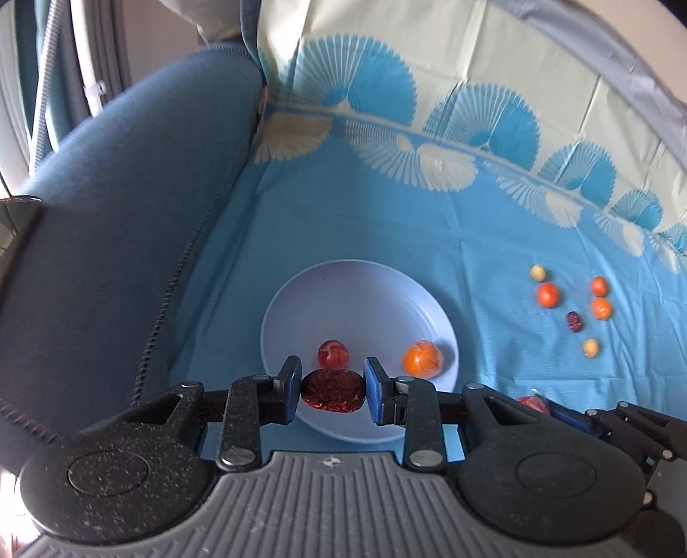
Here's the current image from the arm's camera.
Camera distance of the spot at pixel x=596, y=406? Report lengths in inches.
11.9

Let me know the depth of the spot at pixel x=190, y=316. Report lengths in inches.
11.7

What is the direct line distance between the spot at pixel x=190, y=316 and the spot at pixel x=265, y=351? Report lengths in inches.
3.6

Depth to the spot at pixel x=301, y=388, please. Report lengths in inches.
5.3

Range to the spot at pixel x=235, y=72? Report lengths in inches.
16.1

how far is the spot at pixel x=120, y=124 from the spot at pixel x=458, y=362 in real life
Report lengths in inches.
17.2

